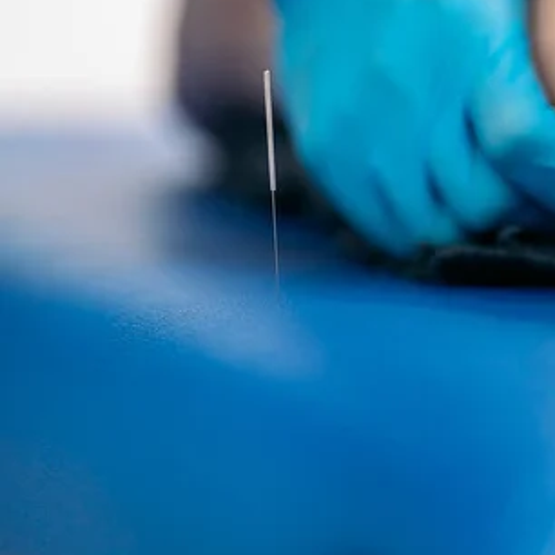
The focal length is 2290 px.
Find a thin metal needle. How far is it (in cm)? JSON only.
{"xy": [272, 171], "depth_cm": 61.3}
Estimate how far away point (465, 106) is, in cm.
58.7
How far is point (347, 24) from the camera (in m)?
0.621
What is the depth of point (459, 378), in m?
0.486
